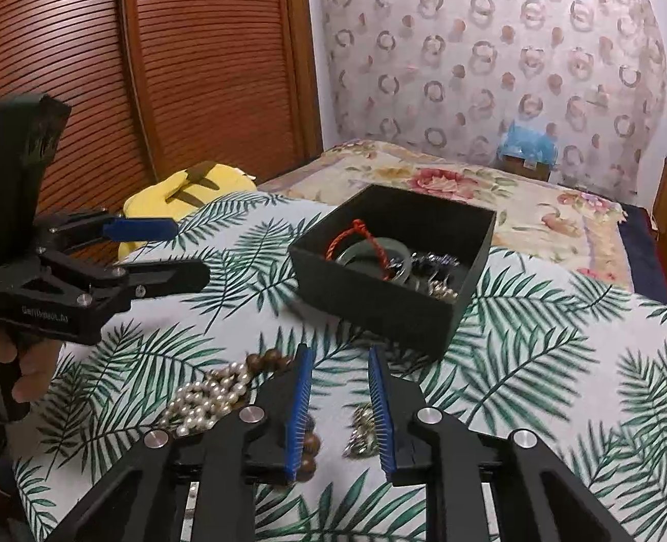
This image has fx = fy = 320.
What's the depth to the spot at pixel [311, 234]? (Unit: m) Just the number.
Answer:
0.249
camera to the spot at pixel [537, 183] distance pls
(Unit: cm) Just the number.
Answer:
106.8
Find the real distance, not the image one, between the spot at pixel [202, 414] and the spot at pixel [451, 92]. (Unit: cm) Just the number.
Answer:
209.7
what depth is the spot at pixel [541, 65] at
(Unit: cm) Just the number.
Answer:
125.1
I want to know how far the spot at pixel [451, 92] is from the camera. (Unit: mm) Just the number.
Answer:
1663
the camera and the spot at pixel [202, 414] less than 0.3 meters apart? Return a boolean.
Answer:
true
